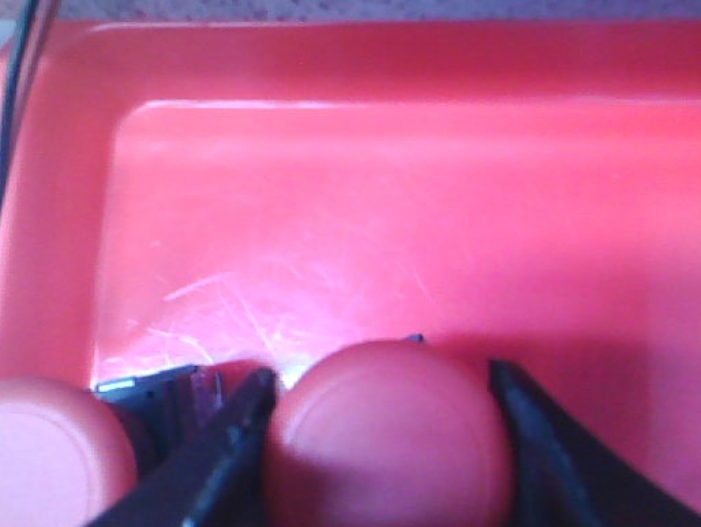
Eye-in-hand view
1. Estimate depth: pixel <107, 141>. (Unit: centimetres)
19.8
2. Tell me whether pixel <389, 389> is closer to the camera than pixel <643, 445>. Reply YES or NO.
YES
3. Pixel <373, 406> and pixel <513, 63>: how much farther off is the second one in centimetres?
8.5
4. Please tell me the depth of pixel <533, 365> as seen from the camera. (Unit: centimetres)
18.4
